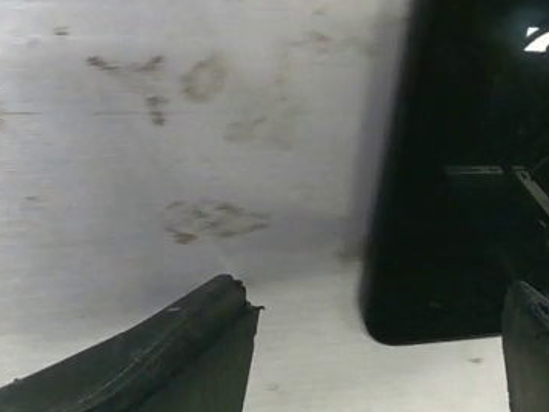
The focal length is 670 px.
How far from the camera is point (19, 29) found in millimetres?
123

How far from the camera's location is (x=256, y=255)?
156 mm

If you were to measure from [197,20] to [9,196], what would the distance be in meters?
0.050

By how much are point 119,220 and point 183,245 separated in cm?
1.5

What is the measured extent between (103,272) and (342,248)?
5.3 centimetres

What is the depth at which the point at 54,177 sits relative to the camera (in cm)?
13.8

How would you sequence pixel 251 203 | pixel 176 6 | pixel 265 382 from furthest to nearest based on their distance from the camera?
pixel 265 382, pixel 251 203, pixel 176 6

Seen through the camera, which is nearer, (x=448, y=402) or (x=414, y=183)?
(x=414, y=183)

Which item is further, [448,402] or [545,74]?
[448,402]

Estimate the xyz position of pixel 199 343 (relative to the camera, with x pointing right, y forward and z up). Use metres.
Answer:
(-0.012, 0.113, -0.023)

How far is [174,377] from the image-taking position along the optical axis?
0.333ft

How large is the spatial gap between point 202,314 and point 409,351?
8.2cm

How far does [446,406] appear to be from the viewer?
0.646 feet

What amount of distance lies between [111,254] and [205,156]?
30 millimetres

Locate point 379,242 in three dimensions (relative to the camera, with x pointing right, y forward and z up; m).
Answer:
(0.025, 0.157, -0.009)

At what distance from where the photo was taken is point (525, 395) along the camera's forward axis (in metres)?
0.109

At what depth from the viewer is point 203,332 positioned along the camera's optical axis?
11.6cm

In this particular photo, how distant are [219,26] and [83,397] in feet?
0.234

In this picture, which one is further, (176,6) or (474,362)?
(474,362)

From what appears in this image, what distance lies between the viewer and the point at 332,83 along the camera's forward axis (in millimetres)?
137

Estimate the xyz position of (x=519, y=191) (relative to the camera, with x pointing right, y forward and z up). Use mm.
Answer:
(59, 153, 4)

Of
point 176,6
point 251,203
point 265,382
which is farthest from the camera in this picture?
point 265,382

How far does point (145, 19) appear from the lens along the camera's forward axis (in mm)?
125
